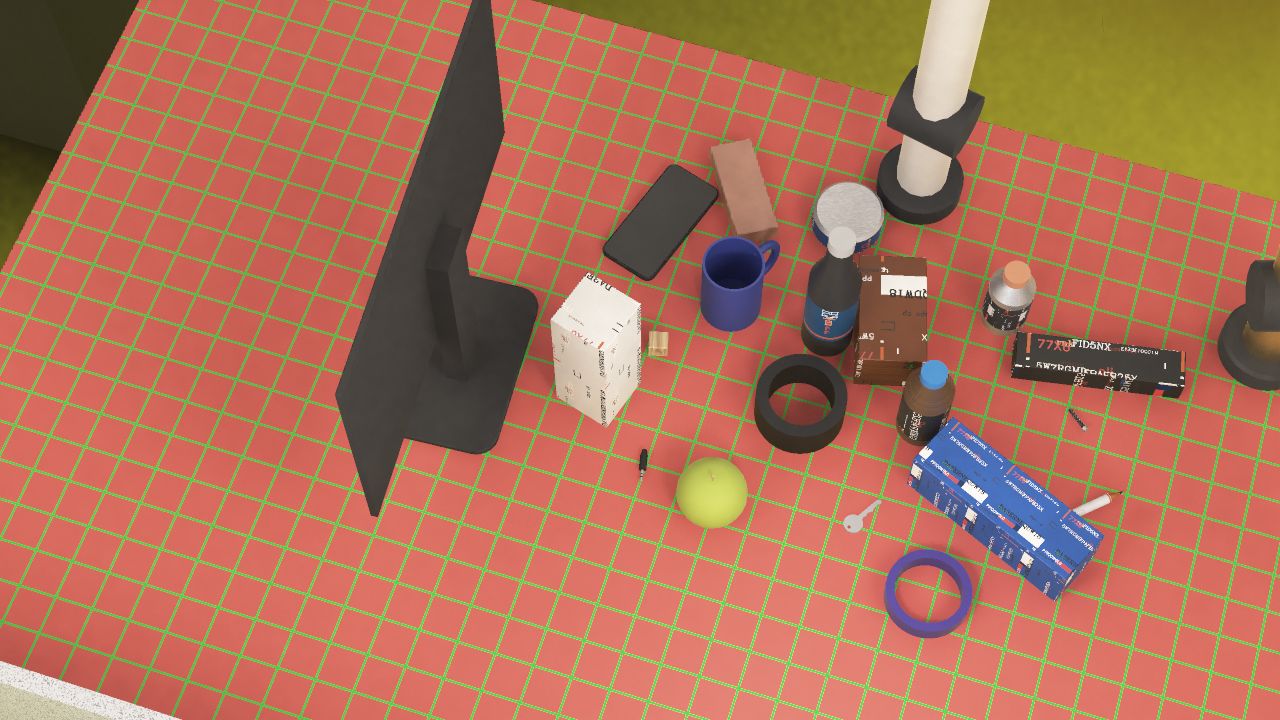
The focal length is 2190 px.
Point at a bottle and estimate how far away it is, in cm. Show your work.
Pixel: (925, 403)
Edge pixels: (902, 396), (950, 409)
Apparent size = √((950 - 902)² + (409 - 396)²) = 50 px
Real size ≈ 5.4 cm
Depth = focal length × real size / apparent size = 2190 × 5.4 / 50 = 236.5 cm
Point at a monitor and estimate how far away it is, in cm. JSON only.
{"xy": [439, 291], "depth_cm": 234.9}
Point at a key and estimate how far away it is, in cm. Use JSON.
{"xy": [857, 519], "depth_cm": 247.9}
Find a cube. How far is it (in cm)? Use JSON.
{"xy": [658, 343], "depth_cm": 255.4}
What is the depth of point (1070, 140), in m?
3.560
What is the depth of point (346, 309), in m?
2.599
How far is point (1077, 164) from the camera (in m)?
2.686
